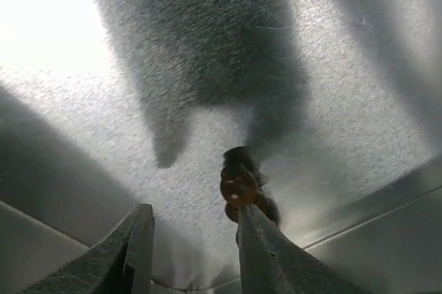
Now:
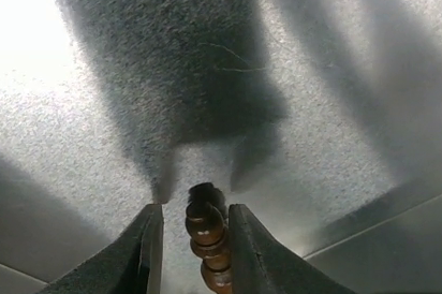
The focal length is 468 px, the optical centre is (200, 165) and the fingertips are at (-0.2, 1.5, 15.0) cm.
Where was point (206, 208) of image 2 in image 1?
[241, 171]
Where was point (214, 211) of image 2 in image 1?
[248, 176]
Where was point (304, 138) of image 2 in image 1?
[338, 102]
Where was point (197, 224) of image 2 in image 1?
[232, 187]
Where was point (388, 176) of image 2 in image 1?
[427, 145]
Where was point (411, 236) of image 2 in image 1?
out of view
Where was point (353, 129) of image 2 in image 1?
[388, 92]
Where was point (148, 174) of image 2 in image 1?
[184, 136]
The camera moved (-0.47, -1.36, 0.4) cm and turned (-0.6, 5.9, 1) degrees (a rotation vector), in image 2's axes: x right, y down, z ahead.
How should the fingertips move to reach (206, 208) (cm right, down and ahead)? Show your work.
Match in image 1: (241, 171)
Lens distortion: small
With the camera's turn undone = (241, 171) rotated by (0.6, -5.9, -1) degrees = (193, 166)
Shift in y = 166 - 208 = -42 px
Pixels from centre = 166 - 165 = 1 px
Depth = (focal length · move down - pixels from centre · move ahead) / shift = (468 · (-1.36) - 1 · 0.4) / (-42) = (-636.48 - 0.4) / (-42) = -636.88 / (-42) = 15.2 cm
Right of the camera = (x - centre x) · depth / focal length = (206 - 200) · 15.2 / 468 = 0.2 cm
Down from the camera = (y - centre y) · depth / focal length = (208 - 165) · 15.2 / 468 = 1.4 cm
From the fingertips = (right, down, depth) - fingertips = (0.2, 1.4, 15.2) - (-0.2, 1.5, 15.0) = (0.4, -0.1, 0.2) cm
Would closing now pinch that exact spot? yes
